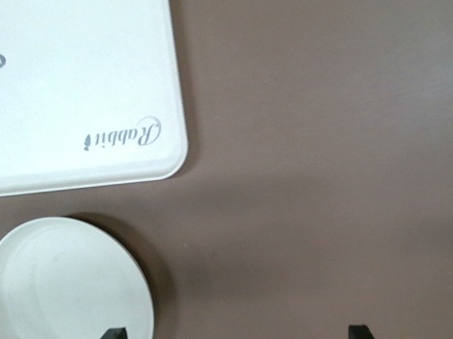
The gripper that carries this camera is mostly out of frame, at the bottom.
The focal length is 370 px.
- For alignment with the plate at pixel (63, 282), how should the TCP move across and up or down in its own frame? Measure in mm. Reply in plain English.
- In the gripper's frame, pointing the fingers straight at the plate at pixel (63, 282) calls for a shift of 211 mm to the left and 65 mm down.
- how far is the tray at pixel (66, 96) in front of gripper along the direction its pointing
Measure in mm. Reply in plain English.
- Around 234 mm forward.
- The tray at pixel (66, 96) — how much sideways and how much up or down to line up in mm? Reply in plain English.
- Just 188 mm to the left and 136 mm up.
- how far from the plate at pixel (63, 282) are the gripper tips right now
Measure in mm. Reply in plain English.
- approx 330 mm
